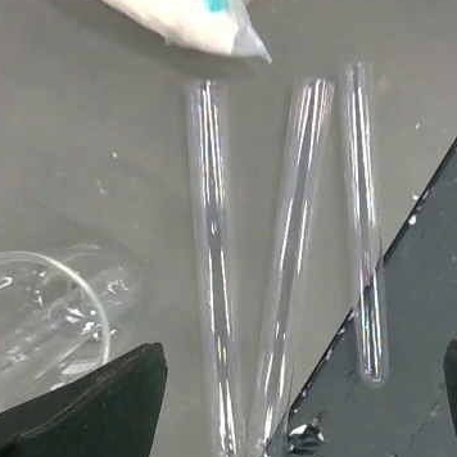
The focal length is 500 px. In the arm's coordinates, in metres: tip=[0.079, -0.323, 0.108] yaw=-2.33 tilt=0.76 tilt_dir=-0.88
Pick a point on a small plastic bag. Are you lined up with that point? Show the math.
Small plastic bag: at (197, 14)
Going straight down, the gripper lands at: (283, 306)
Gap right in the picture ≈ -0.034 m
Gap up in the picture ≈ 0.118 m
Picture right, in the arm's axes = (cos(yaw), sin(yaw)) = (cos(-2.33), sin(-2.33)) = (-0.688, -0.725)
Picture up, in the arm's axes = (-sin(yaw), cos(yaw)) = (0.725, -0.688)
Move = gap right × picture right + gap up × picture up = -0.034 × (-0.688, -0.725) + 0.118 × (0.725, -0.688) = (0.109, -0.057) m
New position = tip + move = (0.079, -0.323) + (0.109, -0.057) = (0.188, -0.380) m
Distance to move = √(0.109² + (-0.057)²) = 0.123 m
Lined up (within 0.02 m)? 0.123 ≥ 0.02, so no
